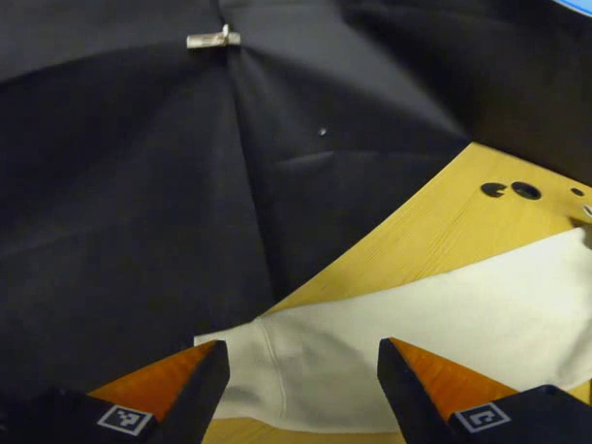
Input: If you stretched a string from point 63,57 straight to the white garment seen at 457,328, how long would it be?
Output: 24.4 in
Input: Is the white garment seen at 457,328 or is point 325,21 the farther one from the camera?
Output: point 325,21
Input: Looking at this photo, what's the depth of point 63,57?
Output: 11.7 in
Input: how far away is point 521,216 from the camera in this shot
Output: 13.1 in
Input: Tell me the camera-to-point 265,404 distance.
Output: 7.8 in
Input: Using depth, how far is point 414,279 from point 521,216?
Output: 7.9 in
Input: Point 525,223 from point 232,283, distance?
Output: 22.2 in
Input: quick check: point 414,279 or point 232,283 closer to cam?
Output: point 414,279
